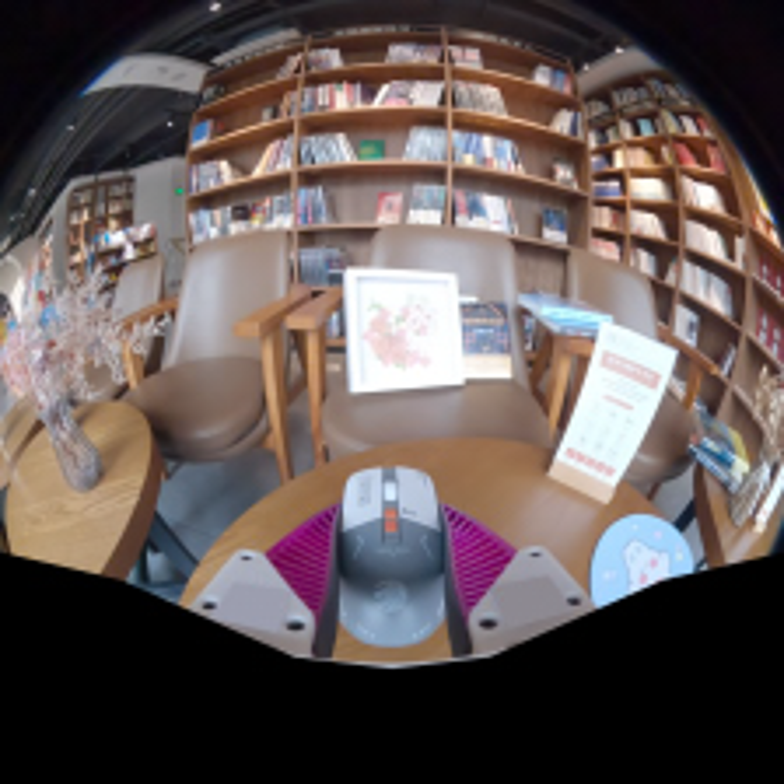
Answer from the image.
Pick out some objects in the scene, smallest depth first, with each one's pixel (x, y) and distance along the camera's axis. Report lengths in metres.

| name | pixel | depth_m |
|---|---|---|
| round wooden side table | [505, 484] | 0.355 |
| book | [547, 306] | 0.595 |
| brown leather chair | [218, 393] | 0.699 |
| white framed flower picture | [404, 327] | 0.728 |
| book | [484, 323] | 0.799 |
| brown leather chair | [484, 264] | 0.822 |
| book | [561, 173] | 1.257 |
| book | [369, 148] | 1.418 |
| book | [554, 218] | 1.460 |
| book | [390, 204] | 1.640 |

